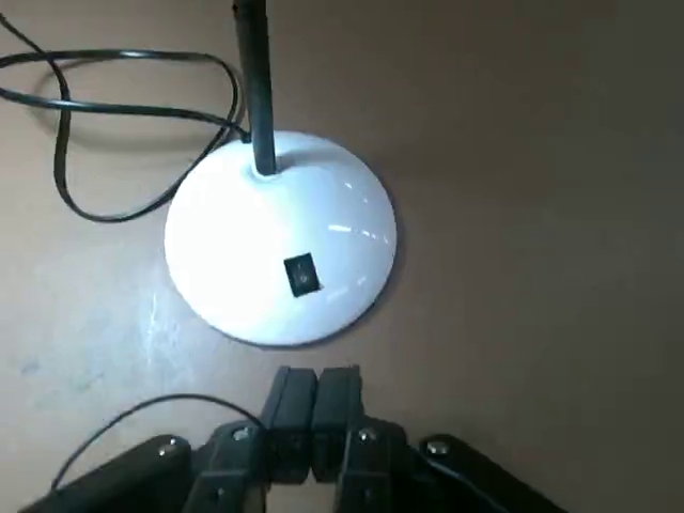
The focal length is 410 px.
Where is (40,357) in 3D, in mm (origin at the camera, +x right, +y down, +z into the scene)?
(-166, 53, 223)

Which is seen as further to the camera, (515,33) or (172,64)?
(515,33)

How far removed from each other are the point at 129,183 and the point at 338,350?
6.59 inches

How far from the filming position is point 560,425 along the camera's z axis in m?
0.241

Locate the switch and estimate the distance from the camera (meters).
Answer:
(301, 275), 0.241 meters

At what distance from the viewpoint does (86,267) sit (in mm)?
241

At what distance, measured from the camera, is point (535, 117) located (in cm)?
31.2

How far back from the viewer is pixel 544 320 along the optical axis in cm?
26.1

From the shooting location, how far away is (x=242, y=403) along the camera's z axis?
22.7cm

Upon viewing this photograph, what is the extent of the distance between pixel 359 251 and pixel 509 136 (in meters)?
0.151

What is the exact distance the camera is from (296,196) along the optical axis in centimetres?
25.4

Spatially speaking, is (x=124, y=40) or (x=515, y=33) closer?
(x=124, y=40)

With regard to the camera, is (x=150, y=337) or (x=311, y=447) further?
(x=150, y=337)

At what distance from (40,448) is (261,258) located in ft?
0.488

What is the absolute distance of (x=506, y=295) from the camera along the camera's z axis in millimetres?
263

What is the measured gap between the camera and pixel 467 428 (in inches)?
9.26

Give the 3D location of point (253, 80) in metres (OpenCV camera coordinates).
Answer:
(-0.038, -0.075, 0.171)

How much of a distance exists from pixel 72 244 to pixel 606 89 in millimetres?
402
